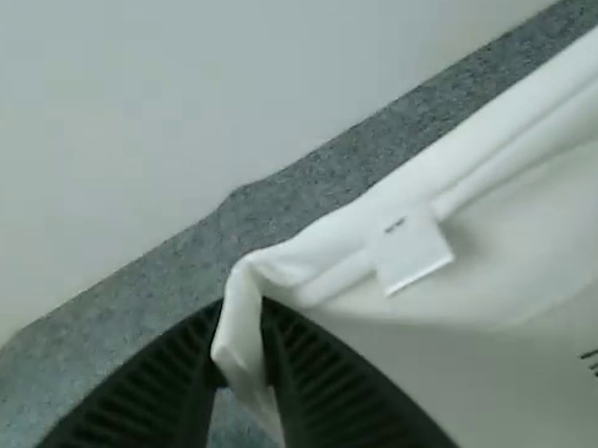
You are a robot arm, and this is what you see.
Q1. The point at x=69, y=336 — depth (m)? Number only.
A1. 0.582

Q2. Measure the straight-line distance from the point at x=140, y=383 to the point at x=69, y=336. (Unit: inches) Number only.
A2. 21.2

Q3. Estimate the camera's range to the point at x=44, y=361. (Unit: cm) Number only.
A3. 58.1

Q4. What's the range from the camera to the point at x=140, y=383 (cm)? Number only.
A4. 9.8

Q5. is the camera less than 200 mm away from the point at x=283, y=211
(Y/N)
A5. N

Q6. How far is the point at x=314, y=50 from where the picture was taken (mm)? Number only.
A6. 474

